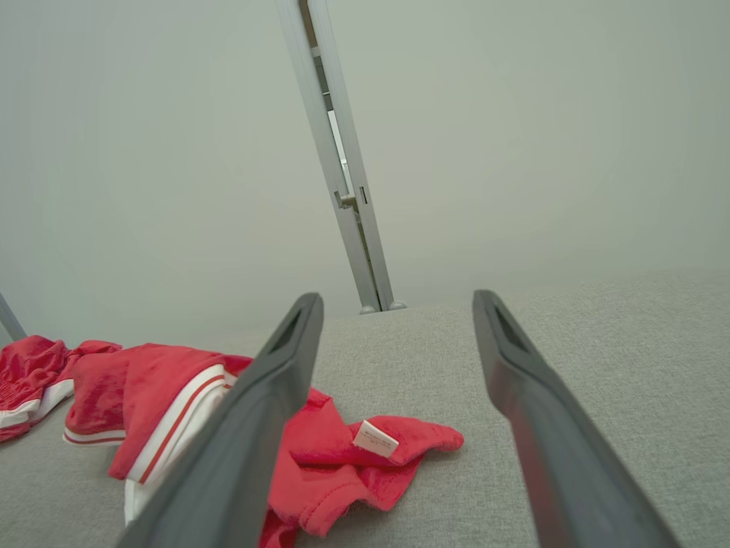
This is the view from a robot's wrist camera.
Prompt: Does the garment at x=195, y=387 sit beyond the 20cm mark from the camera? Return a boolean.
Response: True

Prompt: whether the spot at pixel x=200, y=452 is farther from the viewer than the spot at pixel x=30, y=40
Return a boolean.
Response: False

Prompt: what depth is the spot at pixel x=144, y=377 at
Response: 29.7cm

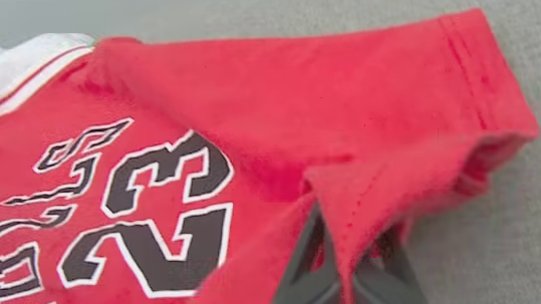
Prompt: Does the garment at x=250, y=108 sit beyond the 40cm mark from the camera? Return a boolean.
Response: False

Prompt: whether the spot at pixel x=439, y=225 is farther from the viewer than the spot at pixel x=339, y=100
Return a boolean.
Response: False

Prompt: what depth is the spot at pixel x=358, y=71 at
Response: 22.5cm

